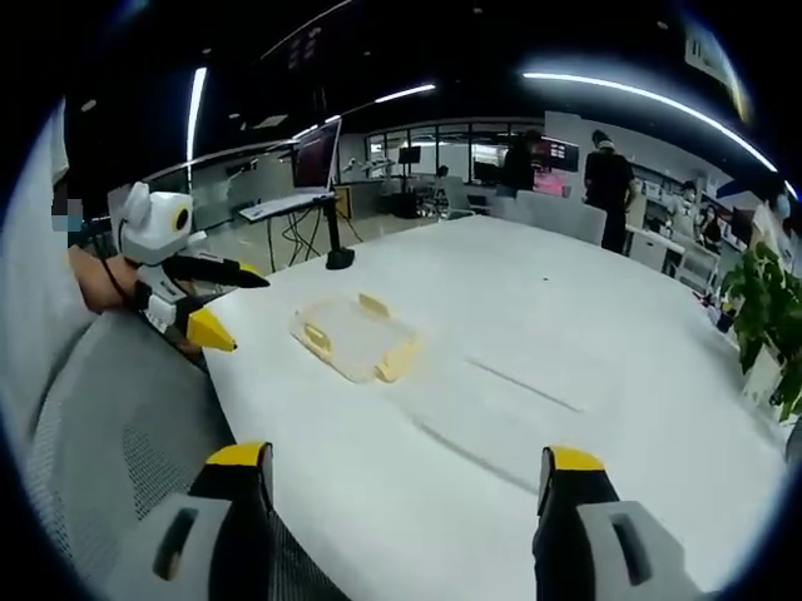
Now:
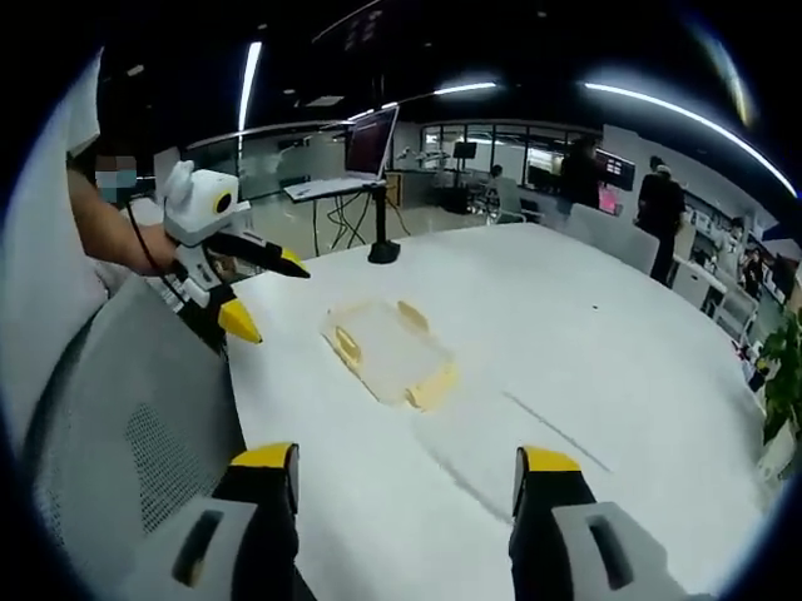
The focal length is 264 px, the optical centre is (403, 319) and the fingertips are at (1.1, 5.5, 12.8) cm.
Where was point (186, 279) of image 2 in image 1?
[150, 296]
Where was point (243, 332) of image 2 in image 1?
[217, 340]
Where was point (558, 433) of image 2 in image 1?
[528, 389]
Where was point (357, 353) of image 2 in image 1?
[326, 342]
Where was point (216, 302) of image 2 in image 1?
[183, 312]
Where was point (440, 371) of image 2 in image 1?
[405, 346]
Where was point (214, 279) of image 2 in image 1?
[179, 293]
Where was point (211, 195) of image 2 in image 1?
[169, 212]
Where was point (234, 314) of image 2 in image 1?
[205, 323]
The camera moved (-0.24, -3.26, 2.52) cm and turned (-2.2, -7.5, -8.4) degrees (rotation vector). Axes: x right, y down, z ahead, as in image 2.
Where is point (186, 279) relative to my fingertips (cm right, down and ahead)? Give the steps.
Match in image 1: (150, 296)
Lens distortion: too large to triangulate
Depth ≈ 18.8 cm
Right of the camera ≈ -20.8 cm
Down from the camera ≈ -3.8 cm
Offset = (right, down, depth) - fingertips = (-20.8, -3.8, 18.8) - (1.1, 5.5, 12.8) = (-21.9, -9.3, 6.0) cm
Between the fingers? no
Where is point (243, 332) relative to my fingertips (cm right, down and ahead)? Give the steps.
Match in image 1: (217, 340)
Lens distortion: too large to triangulate
Depth ≈ 21.3 cm
Right of the camera ≈ -14.8 cm
Down from the camera ≈ 1.2 cm
Offset = (right, down, depth) - fingertips = (-14.8, 1.2, 21.3) - (1.1, 5.5, 12.8) = (-15.9, -4.3, 8.5) cm
Between the fingers? no
